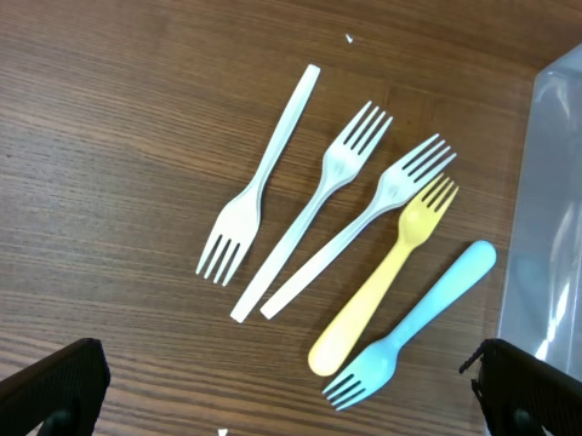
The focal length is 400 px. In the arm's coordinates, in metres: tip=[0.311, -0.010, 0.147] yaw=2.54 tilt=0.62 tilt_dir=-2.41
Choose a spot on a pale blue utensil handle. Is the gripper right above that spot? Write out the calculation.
Pale blue utensil handle: pixel (477, 260)
Spot straight below the gripper: (250, 307)
Error right in the picture ≈ 0.158 m
Error up in the picture ≈ 0.033 m
Picture right, in the arm's axes = (cos(yaw), sin(yaw)) = (cos(2.54), sin(2.54)) = (-0.824, 0.566)
Picture up, in the arm's axes = (-sin(yaw), cos(yaw)) = (-0.566, -0.824)
Move = error right × picture right + error up × picture up = 0.158 × (-0.824, 0.566) + 0.033 × (-0.566, -0.824) = (-0.149, 0.062) m
Goal = tip + move = (0.311, -0.010) + (-0.149, 0.062) = (0.162, 0.052) m
Length of the move = √((-0.149)² + 0.062²) = 0.161 m
Lined up (within 0.02 m)? 0.161 ≥ 0.02, so no
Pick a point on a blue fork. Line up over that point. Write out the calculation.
Blue fork: pixel (369, 371)
Spot straight below the gripper: (250, 307)
Error right in the picture ≈ 0.075 m
Error up in the picture ≈ -0.038 m
Picture right, in the arm's axes = (cos(yaw), sin(yaw)) = (cos(2.54), sin(2.54)) = (-0.824, 0.566)
Picture up, in the arm's axes = (-sin(yaw), cos(yaw)) = (-0.566, -0.824)
Move = error right × picture right + error up × picture up = 0.075 × (-0.824, 0.566) + (-0.038) × (-0.566, -0.824) = (-0.040, 0.074) m
Goal = tip + move = (0.311, -0.010) + (-0.040, 0.074) = (0.271, 0.064) m
Length of the move = √((-0.040)² + 0.074²) = 0.084 m
Already lined up (within 0.02 m)? 0.084 ≥ 0.02, so no
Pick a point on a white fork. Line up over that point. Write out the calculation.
White fork: pixel (349, 150)
Spot straight below the gripper: (250, 307)
Error right in the picture ≈ 0.065 m
Error up in the picture ≈ 0.108 m
Picture right, in the arm's axes = (cos(yaw), sin(yaw)) = (cos(2.54), sin(2.54)) = (-0.824, 0.566)
Picture up, in the arm's axes = (-sin(yaw), cos(yaw)) = (-0.566, -0.824)
Move = error right × picture right + error up × picture up = 0.065 × (-0.824, 0.566) + 0.108 × (-0.566, -0.824) = (-0.115, -0.052) m
Goal = tip + move = (0.311, -0.010) + (-0.115, -0.052) = (0.196, -0.062) m
Length of the move = √((-0.115)² + (-0.052)²) = 0.126 m
Already lined up (within 0.02 m)? 0.126 ≥ 0.02, so no
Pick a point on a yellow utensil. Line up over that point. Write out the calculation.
Yellow utensil: pixel (428, 206)
Spot straight below the gripper: (250, 307)
Error right in the picture ≈ 0.125 m
Error up in the picture ≈ 0.071 m
Picture right, in the arm's axes = (cos(yaw), sin(yaw)) = (cos(2.54), sin(2.54)) = (-0.824, 0.566)
Picture up, in the arm's axes = (-sin(yaw), cos(yaw)) = (-0.566, -0.824)
Move = error right × picture right + error up × picture up = 0.125 × (-0.824, 0.566) + 0.071 × (-0.566, -0.824) = (-0.143, 0.012) m
Goal = tip + move = (0.311, -0.010) + (-0.143, 0.012) = (0.168, 0.002) m
Length of the move = √((-0.143)² + 0.012²) = 0.144 m
Already lined up (within 0.02 m)? 0.144 ≥ 0.02, so no
